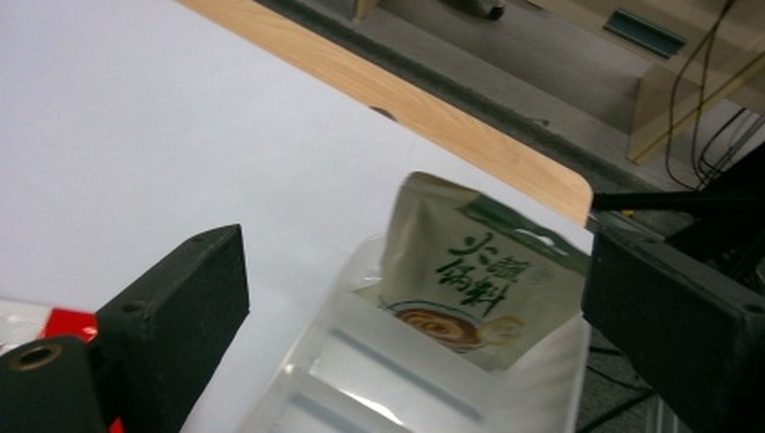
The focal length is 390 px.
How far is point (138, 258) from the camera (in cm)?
28.3
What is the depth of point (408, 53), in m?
1.463
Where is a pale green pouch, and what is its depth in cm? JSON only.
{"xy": [470, 289], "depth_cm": 23.4}
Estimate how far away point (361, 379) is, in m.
0.271
